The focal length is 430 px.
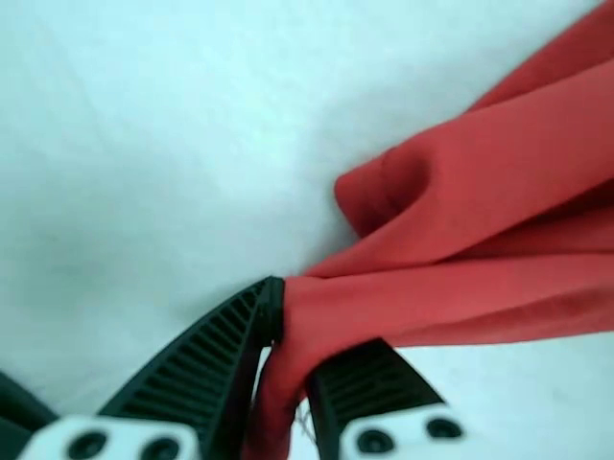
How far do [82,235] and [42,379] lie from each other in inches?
2.27

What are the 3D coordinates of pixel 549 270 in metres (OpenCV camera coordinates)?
(0.062, 0.010, 0.112)

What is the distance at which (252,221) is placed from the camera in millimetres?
119

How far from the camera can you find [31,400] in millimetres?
142

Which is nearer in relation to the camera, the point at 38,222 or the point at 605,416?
the point at 38,222

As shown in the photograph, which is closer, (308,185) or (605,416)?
(308,185)

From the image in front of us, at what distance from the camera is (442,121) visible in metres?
0.108

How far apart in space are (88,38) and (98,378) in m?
0.103

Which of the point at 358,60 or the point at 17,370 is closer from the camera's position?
the point at 358,60

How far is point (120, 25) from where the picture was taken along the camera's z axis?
0.098 meters

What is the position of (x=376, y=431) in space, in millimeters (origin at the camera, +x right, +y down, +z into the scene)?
(12, 35, 76)

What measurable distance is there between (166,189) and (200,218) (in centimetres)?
1.1

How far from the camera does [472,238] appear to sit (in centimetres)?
11.0

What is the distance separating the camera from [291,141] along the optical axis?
0.360 feet

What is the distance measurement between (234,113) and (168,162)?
0.071 feet

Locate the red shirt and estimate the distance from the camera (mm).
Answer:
[481, 220], 108 mm

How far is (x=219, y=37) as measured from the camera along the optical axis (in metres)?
0.099

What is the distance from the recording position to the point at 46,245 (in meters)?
0.121
